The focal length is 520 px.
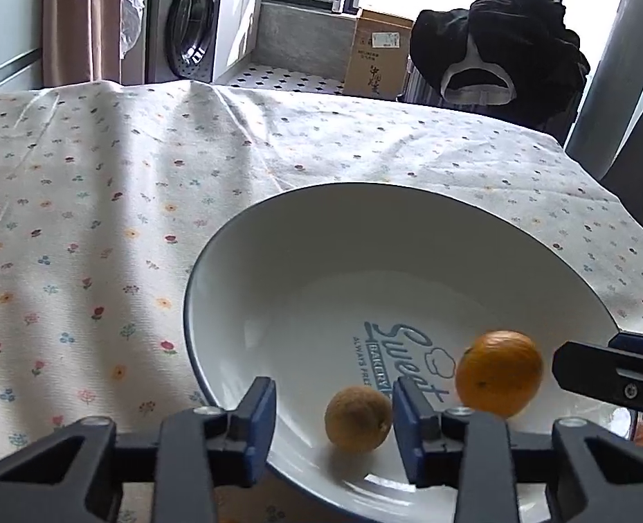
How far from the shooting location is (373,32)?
7.476 ft

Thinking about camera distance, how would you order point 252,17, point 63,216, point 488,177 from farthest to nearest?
point 252,17
point 488,177
point 63,216

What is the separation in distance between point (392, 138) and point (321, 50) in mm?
2406

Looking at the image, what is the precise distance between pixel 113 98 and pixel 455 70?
962 millimetres

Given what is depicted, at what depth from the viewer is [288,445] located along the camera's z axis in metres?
0.179

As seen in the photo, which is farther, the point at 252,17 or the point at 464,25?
the point at 252,17

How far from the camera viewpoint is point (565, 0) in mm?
1606

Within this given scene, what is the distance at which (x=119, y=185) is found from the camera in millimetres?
302

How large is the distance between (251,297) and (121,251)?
0.084m

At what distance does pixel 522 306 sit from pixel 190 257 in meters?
0.184

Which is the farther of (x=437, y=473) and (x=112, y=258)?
(x=112, y=258)

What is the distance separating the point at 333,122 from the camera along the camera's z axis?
45.8cm

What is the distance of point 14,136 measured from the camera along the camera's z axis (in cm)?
35.4

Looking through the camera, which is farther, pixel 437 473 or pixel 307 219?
pixel 307 219

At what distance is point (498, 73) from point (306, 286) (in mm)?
1063

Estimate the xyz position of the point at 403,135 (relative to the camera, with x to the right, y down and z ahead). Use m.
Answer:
(0.075, -0.116, 0.459)

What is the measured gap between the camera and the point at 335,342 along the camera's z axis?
240mm

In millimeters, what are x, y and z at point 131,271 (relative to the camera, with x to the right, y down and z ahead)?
(-97, 5, 252)

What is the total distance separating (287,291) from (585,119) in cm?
126.2

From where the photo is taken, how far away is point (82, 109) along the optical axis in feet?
1.326

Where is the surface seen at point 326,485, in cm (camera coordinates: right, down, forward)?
(0.1, 7.5, 16.1)

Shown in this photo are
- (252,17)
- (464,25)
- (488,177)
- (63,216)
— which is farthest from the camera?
(252,17)

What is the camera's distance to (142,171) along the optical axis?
0.326 meters
